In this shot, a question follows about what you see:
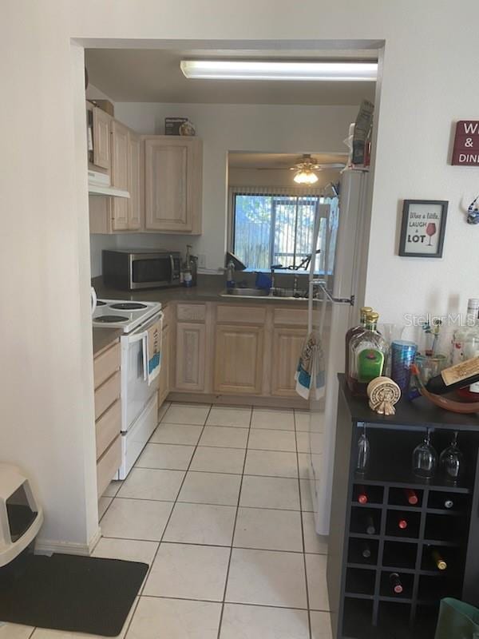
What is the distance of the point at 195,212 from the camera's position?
157 inches

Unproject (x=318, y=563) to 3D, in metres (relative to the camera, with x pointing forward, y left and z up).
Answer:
(2.14, -0.35, -1.09)

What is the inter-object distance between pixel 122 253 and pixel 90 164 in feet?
3.19

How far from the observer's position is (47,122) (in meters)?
1.80

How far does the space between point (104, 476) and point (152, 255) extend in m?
2.04

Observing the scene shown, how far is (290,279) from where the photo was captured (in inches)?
173

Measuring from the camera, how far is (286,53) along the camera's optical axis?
2715 mm

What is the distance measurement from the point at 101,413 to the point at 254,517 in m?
0.94

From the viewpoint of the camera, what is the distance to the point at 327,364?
2.22 meters

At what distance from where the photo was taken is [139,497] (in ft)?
8.54

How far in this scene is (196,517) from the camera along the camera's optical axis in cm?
245

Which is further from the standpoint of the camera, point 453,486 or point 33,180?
point 33,180

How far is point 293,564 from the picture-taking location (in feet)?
6.98

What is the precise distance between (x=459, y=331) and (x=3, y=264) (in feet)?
5.74

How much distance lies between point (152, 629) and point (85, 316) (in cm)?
122

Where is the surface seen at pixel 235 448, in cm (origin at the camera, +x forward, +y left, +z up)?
(322, 3, -87)

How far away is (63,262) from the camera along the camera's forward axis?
1.90 meters

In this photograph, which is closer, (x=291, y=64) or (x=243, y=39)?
(x=243, y=39)

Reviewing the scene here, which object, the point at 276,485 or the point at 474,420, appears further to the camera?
the point at 276,485

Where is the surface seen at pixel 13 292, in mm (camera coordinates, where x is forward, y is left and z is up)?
(1938, 917, 108)

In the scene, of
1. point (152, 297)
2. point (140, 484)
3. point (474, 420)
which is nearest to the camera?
point (474, 420)

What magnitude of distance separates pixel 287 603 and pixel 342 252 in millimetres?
1444

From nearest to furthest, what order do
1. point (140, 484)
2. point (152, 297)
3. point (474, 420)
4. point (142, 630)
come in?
1. point (474, 420)
2. point (142, 630)
3. point (140, 484)
4. point (152, 297)
